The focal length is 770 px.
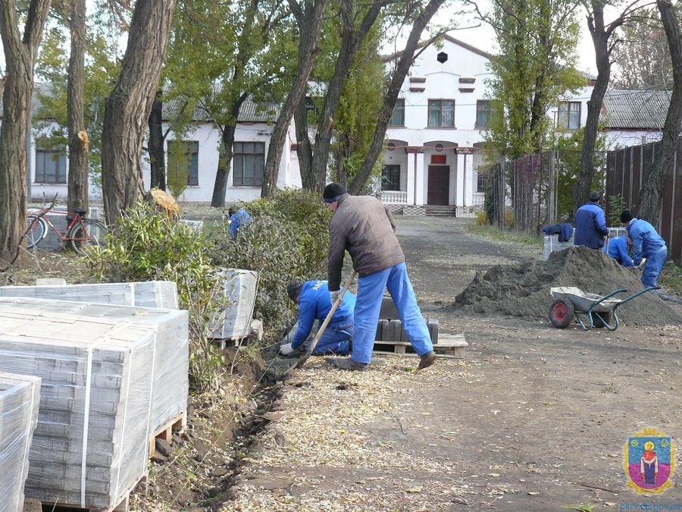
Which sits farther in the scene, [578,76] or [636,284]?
[578,76]

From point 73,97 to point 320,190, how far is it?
19.0 feet

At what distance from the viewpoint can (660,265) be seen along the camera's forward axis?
38.9ft

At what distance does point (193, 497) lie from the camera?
4379mm

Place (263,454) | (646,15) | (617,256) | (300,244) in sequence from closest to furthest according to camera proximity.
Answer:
(263,454) < (300,244) < (617,256) < (646,15)

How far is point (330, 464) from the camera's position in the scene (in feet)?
15.2

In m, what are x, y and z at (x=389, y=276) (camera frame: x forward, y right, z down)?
(7.12, 0.44, 0.19)

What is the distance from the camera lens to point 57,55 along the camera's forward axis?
30156mm

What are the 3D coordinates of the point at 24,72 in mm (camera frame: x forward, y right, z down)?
(11539, -4720, -2736)

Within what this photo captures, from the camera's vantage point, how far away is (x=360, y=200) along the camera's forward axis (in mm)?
7098

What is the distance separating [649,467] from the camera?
4.59 meters

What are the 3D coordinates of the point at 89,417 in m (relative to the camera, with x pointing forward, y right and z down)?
(3.44, -1.12, 0.72)

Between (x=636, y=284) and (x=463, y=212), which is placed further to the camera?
(x=463, y=212)

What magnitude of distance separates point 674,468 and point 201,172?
3985cm

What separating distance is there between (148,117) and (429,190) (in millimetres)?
41441

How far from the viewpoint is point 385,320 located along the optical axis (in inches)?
305

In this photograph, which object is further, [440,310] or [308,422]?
[440,310]

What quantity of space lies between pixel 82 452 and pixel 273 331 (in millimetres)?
5660

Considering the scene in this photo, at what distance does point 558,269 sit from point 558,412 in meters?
6.24

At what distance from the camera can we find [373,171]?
36.1 metres

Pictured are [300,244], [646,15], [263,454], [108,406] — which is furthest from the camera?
[646,15]

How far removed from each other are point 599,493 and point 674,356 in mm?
4565

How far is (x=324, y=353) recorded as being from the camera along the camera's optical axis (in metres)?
7.81
